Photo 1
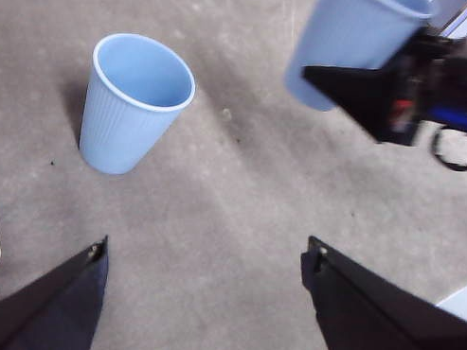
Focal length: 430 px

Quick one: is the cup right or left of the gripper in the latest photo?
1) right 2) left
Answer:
2)
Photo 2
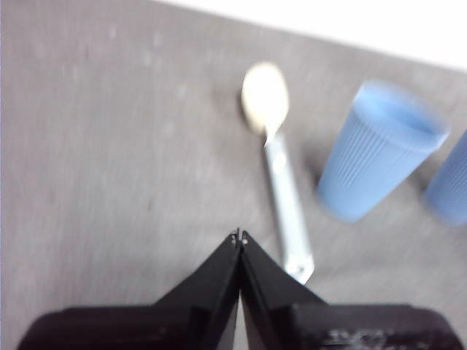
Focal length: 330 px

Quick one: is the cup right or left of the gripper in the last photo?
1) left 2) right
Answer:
2)
